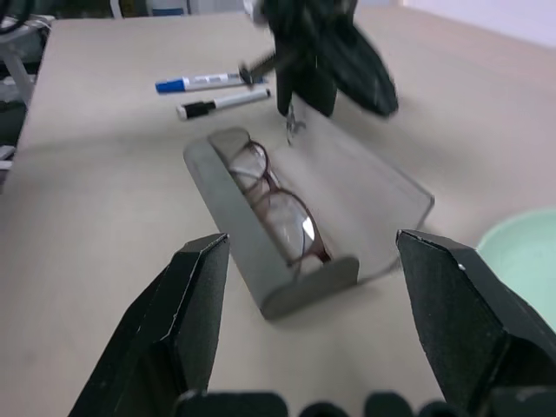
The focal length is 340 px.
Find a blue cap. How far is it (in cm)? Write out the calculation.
Pixel: (172, 86)
Edge pixels: (155, 88), (184, 84)
Size in pixels = sqrt((184 - 155)**2 + (88 - 84)**2) = 29 px
True size ~ 3.1 cm
Depth = focal length * true size / size in pixels = 340 * 3.1 / 29 = 36.3 cm
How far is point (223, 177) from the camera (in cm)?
22.8
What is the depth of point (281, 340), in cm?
16.9
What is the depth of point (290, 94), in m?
0.31
